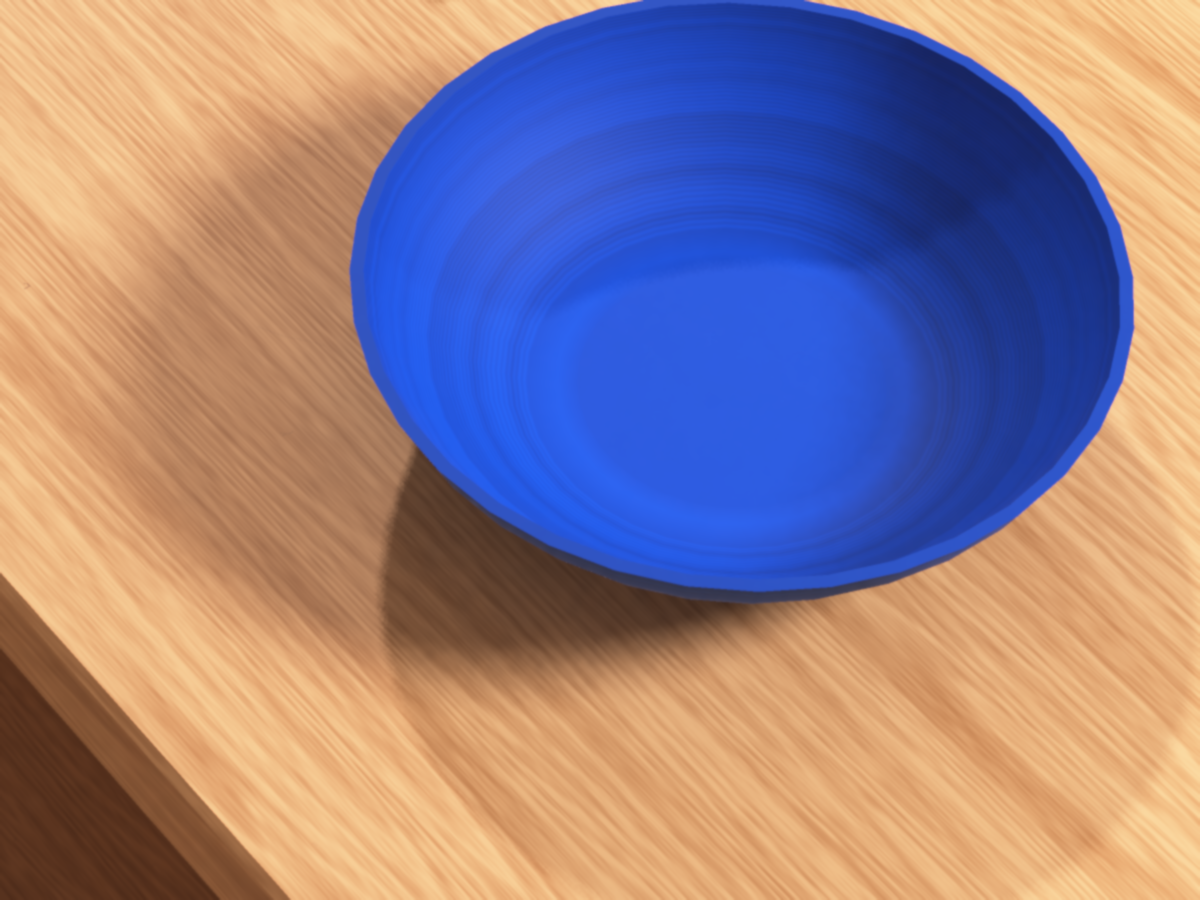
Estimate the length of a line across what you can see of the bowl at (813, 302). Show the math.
Actual span ≈ 16.5 cm
Edge pixels: (352, 302), (1133, 302)
Apparent span = 1133 − 352 = 781 px
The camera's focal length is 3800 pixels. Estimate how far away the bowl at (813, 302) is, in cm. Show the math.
Distance from the camera = focal length × actual span / apparent span = 3800 × 16.5 / 781 = 80.3 cm
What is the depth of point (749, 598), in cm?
76.1
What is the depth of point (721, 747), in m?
0.781
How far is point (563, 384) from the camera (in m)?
0.834
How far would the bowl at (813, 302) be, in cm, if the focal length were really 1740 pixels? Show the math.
Distance from the camera = focal length × actual span / apparent span = 1740 × 16.5 / 781 = 36.8 cm
